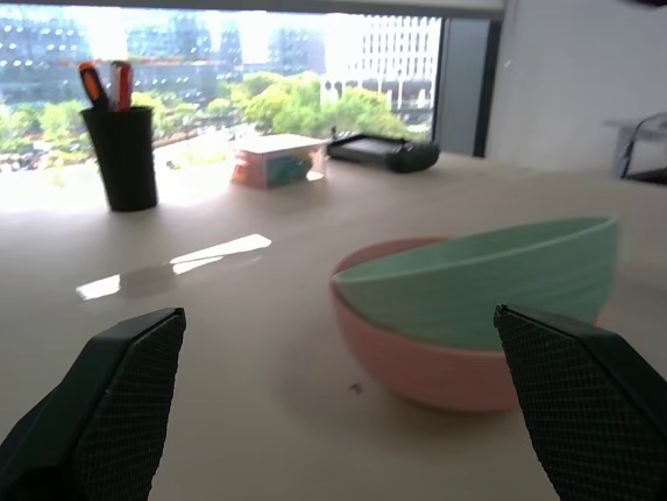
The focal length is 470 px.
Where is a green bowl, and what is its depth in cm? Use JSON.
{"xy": [434, 294], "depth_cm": 18.9}
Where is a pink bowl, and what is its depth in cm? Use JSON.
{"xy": [447, 369], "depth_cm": 19.6}
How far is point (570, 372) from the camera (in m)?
0.077
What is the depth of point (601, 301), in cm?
20.1
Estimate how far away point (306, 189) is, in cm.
64.6
